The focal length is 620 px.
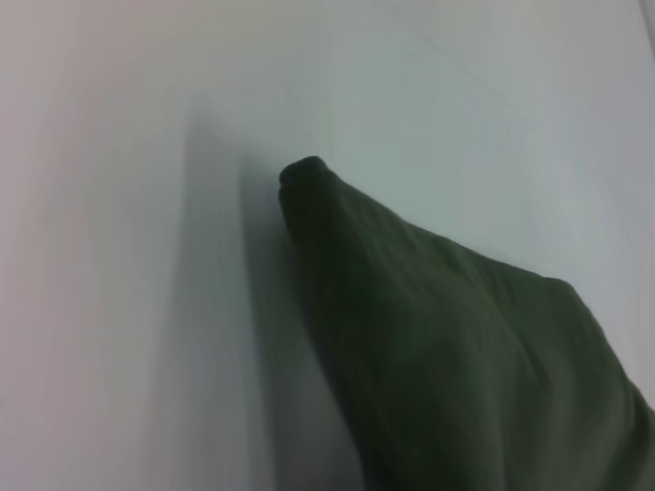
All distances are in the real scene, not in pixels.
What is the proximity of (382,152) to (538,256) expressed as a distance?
150 mm

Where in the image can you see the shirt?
[440,339]

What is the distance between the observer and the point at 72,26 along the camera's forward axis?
0.627ft

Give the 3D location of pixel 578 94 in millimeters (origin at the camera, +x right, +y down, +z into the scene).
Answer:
(225, -135, 550)

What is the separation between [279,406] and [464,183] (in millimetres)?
191

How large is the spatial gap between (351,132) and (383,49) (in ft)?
0.224

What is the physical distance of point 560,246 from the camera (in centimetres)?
41.9

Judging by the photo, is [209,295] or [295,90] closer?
[209,295]

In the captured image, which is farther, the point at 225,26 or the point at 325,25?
the point at 325,25

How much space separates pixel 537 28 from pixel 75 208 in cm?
45.9

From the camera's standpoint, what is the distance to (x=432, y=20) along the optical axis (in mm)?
375

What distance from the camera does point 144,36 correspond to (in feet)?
0.687

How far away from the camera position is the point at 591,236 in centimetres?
46.9

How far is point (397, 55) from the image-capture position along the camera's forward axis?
13.10 inches

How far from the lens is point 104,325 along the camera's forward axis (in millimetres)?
169

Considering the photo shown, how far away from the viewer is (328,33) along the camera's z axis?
0.291 metres

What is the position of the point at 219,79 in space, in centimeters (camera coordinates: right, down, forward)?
(-3.7, -6.2, 22.9)
